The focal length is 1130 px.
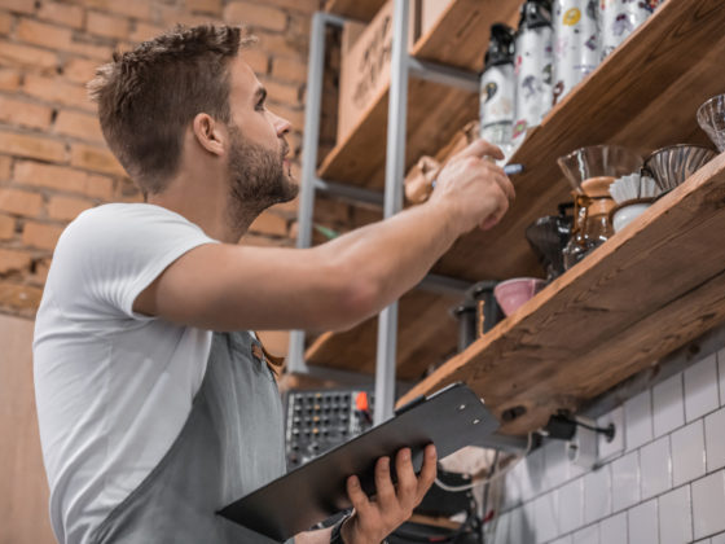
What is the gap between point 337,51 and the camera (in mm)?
4066

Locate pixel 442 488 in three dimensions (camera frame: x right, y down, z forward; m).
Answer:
(0.19, 0.52, 2.70)

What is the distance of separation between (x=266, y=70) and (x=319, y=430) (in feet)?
5.03

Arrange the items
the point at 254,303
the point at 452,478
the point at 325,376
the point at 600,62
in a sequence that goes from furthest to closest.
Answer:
the point at 325,376
the point at 452,478
the point at 600,62
the point at 254,303

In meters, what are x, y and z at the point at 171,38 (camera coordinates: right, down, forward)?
(-0.27, -0.33, 1.62)

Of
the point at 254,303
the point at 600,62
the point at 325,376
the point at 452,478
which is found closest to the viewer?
the point at 254,303

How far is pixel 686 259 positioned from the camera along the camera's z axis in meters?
1.85

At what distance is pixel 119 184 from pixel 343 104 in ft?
2.56

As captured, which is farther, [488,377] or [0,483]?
[0,483]

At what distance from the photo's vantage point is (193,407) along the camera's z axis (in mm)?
1315

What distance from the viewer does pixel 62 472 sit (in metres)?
1.28

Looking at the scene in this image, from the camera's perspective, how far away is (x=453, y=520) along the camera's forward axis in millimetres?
2957

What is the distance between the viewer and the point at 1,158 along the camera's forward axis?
3575 mm

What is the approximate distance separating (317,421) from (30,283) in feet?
3.52

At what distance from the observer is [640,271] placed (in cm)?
189

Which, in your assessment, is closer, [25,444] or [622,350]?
[622,350]

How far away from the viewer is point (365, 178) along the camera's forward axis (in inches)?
146

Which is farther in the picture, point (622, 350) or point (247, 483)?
point (622, 350)

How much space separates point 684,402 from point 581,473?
39cm

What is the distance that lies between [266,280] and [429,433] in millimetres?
340

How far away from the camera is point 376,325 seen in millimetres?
3299

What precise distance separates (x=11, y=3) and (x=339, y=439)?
76.4 inches

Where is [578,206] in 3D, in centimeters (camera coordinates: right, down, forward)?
(40, -12, 211)
